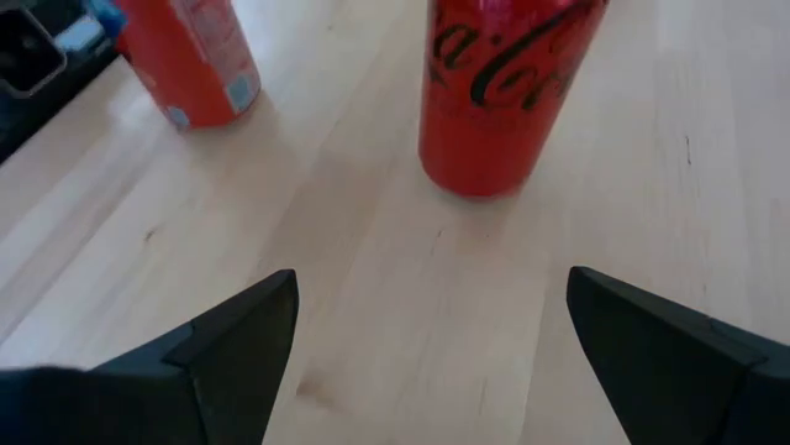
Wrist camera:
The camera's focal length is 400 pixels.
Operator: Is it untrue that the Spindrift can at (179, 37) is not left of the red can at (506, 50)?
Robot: yes
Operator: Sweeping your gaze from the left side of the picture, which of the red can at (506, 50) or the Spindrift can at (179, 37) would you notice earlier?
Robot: the Spindrift can
